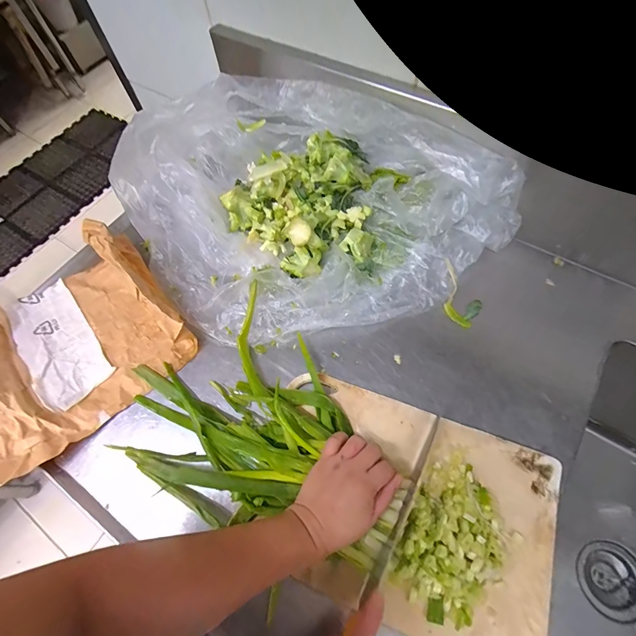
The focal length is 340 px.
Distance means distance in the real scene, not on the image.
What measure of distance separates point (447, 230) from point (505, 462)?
0.336 meters

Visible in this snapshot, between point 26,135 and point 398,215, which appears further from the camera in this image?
point 26,135

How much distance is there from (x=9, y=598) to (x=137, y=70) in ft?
3.812

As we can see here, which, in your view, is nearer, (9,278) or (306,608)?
(306,608)

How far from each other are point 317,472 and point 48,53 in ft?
8.545

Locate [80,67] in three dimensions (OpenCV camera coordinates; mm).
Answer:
(-1477, -1555, 2095)

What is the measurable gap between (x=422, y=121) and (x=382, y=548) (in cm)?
55.5

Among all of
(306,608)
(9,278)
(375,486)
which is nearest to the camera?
(375,486)

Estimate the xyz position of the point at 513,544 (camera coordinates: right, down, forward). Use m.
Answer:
(0.220, 0.255, 0.380)

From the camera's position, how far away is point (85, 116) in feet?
6.911

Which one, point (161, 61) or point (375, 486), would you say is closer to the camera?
point (375, 486)

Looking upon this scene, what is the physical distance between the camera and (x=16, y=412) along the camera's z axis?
0.456 m

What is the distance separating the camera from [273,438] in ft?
1.398

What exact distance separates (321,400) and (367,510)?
0.475ft

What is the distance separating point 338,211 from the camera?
528mm

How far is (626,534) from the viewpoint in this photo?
0.643 m

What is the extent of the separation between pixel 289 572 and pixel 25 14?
2634mm

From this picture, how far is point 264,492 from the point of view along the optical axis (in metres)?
0.392

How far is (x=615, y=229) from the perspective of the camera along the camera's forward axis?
21.17 inches

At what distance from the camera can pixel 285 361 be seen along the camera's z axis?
508 mm

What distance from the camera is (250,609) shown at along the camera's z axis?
0.471 m

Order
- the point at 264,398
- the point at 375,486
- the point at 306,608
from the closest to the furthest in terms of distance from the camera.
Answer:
the point at 375,486 → the point at 264,398 → the point at 306,608

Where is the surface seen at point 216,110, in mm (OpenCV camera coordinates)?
(-180, -367, 597)
